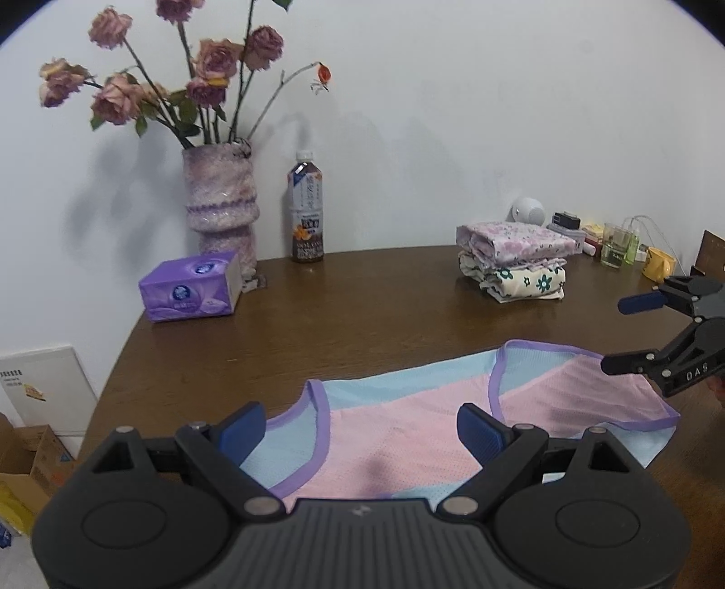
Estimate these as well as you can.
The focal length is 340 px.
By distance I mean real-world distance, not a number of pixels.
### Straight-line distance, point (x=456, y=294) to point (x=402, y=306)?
4.1 inches.

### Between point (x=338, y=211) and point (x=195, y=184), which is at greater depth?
Point (x=338, y=211).

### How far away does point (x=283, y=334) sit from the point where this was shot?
16.2 inches.

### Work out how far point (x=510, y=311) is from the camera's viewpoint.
18.7 inches.

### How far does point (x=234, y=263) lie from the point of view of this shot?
18.5 inches.

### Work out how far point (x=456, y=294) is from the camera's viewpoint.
20.5 inches.

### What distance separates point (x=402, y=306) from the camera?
18.8 inches.

